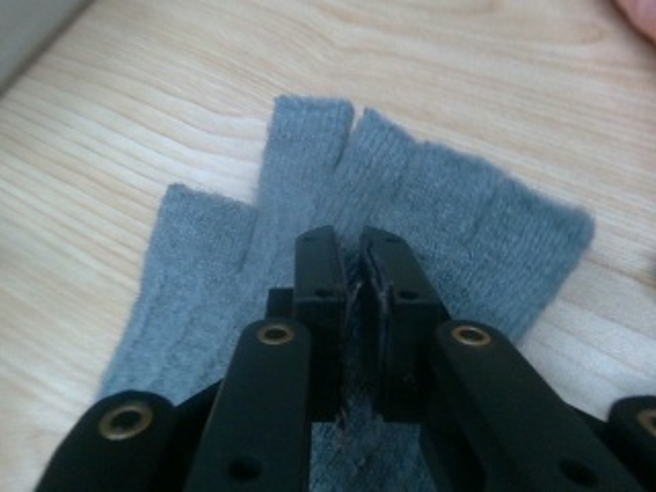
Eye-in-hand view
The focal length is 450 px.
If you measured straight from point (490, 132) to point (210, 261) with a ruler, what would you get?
~111 mm.
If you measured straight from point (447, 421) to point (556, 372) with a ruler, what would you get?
~78 mm.
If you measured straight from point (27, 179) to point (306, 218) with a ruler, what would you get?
~132 mm.
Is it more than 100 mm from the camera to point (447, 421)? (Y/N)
N.
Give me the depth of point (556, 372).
~125 mm.
